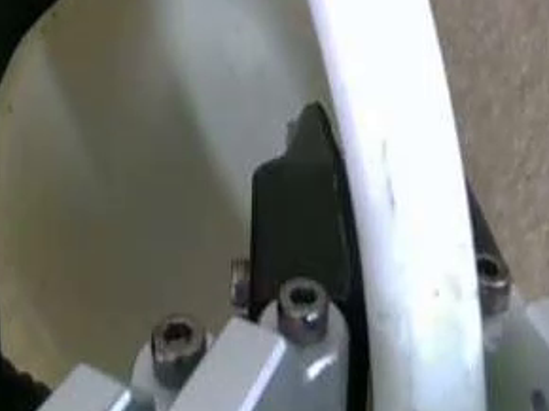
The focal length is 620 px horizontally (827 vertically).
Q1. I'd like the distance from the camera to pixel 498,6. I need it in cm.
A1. 33.6 cm

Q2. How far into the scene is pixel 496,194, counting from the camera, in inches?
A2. 13.3 in

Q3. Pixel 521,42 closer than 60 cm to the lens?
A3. yes

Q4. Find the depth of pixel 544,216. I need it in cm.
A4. 33.3 cm

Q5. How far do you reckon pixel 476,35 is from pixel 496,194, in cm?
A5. 6.7 cm

